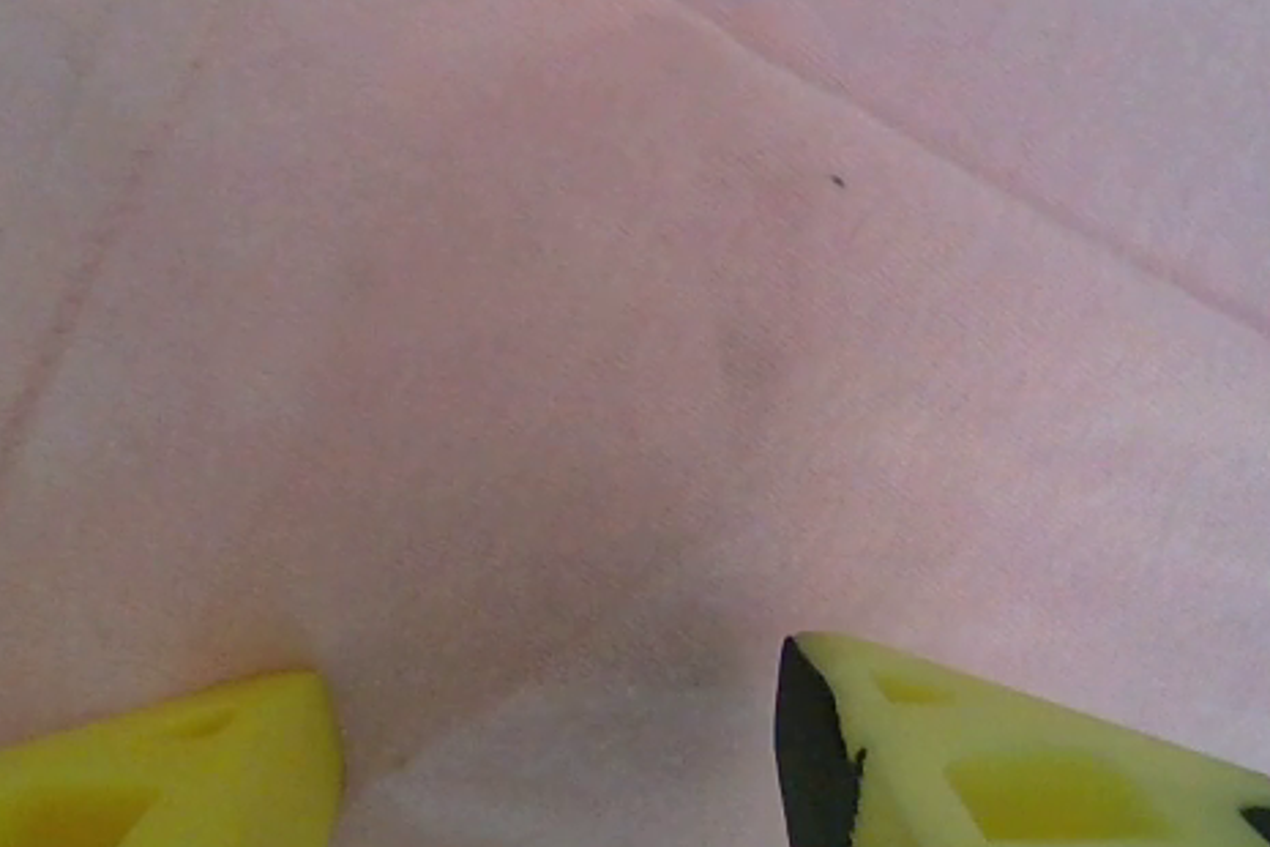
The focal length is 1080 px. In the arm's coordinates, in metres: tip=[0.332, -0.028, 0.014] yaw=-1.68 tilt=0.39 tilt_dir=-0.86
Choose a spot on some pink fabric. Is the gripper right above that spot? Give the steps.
Pink fabric: pixel (282, 230)
Spot straight below the gripper: (534, 669)
Offset right in the image ≈ -0.020 m
Offset up in the image ≈ 0.041 m
Image right, in the arm's axes = (cos(yaw), sin(yaw)) = (cos(-1.68), sin(-1.68)) = (-0.109, -0.994)
Image up, in the arm's axes = (-sin(yaw), cos(yaw)) = (0.994, -0.109)
Move = offset right · image right + offset up · image up = -0.020 · (-0.109, -0.994) + 0.041 · (0.994, -0.109) = (0.043, 0.015) m
New position = tip + move = (0.332, -0.028) + (0.043, 0.015) = (0.375, -0.013) m
Distance to move = √(0.043² + 0.015²) = 0.046 m
Lined up (within 0.02 m)? 0.046 ≥ 0.02, so no
